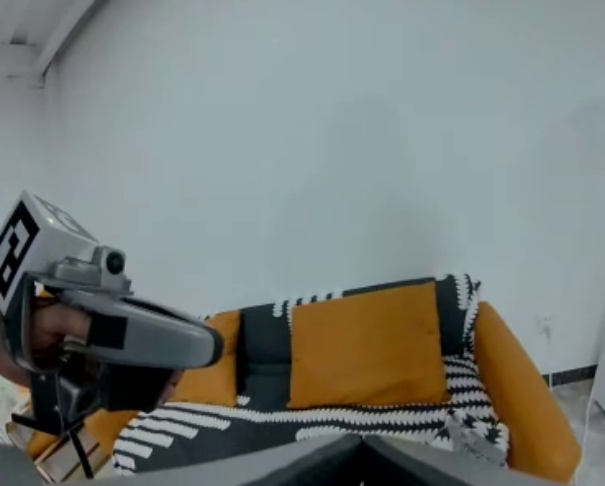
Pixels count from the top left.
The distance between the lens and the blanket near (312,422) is 608mm.
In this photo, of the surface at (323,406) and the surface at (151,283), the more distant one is the surface at (151,283).
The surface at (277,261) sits 1021mm from the camera.
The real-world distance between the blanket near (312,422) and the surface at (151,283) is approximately 1165mm.
